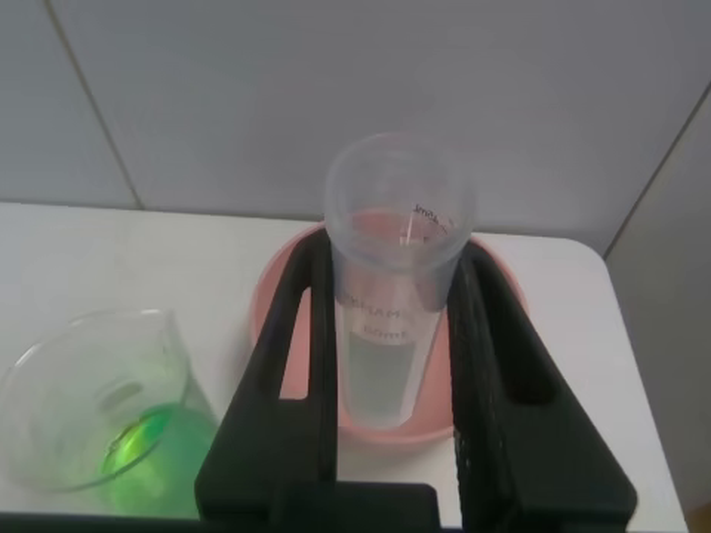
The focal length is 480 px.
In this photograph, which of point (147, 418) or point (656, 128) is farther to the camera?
point (656, 128)

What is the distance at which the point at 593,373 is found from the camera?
31.7cm

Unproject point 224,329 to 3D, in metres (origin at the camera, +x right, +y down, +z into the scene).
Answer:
(-0.092, 0.044, 0.335)

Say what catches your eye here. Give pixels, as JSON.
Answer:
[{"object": "tube", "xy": [396, 193]}]

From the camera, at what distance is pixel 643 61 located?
28.3cm

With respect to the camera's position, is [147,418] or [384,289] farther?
[147,418]

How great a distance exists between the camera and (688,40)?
0.27 m

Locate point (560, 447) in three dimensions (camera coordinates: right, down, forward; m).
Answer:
(0.030, 0.027, 0.071)

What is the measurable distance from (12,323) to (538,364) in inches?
14.79

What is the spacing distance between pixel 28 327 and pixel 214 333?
0.13 m

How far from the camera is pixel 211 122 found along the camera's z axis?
340 millimetres

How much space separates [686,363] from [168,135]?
55.7cm

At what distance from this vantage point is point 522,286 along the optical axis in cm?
36.4

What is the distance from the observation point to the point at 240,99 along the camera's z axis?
0.32m

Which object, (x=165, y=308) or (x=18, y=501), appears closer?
(x=18, y=501)

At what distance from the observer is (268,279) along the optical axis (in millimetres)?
273

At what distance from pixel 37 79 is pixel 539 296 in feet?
1.27

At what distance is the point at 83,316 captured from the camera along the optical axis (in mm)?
342
